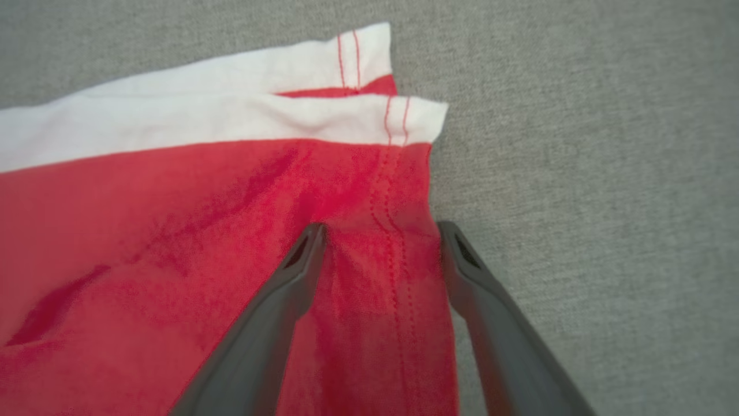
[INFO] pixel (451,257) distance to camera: 8.8 cm.
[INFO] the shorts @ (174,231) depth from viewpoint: 10.3 cm.
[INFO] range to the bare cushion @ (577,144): 9.6 cm.
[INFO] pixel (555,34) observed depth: 9.9 cm.
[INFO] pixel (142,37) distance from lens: 11.4 cm.
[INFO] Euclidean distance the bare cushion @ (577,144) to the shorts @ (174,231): 14.7 cm.
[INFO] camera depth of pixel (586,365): 9.4 cm.
